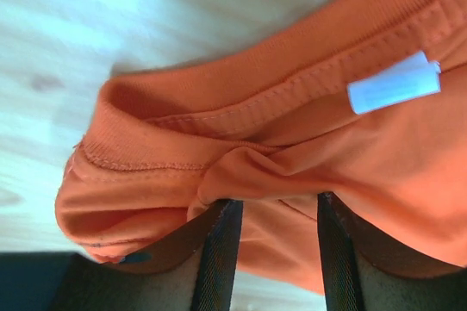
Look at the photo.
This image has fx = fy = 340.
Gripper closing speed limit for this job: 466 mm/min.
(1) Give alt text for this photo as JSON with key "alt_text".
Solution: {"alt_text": "Black gripper fingers over a crumpled orange cloth on a pale surface"}
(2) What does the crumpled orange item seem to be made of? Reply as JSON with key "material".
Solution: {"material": "fabric"}
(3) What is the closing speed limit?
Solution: 466 mm/min
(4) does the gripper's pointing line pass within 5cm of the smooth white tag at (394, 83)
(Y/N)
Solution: N.
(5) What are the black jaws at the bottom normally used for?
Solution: They are used for gripping and picking things up.
